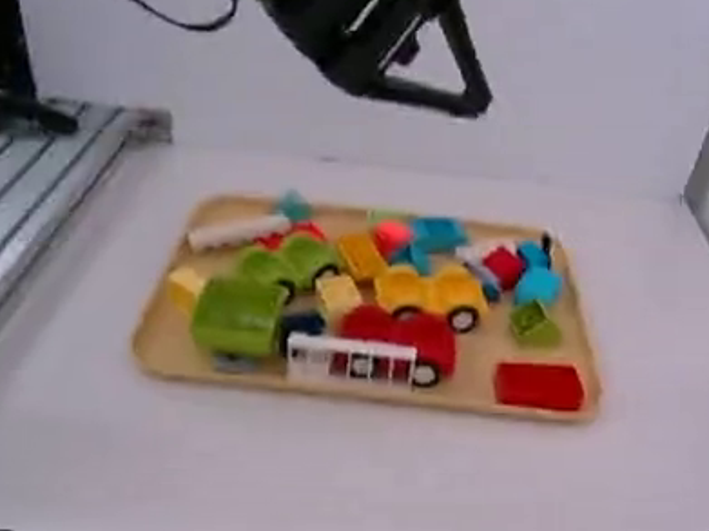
The depth gap between the spot at x=67, y=446 and the farther spot at x=4, y=328 is 9 cm.
The depth gap between the spot at x=477, y=301 and the farther spot at x=271, y=187 is 19 cm.
The depth gap between the spot at x=697, y=492 and the farther spot at x=622, y=113 is 31 cm.
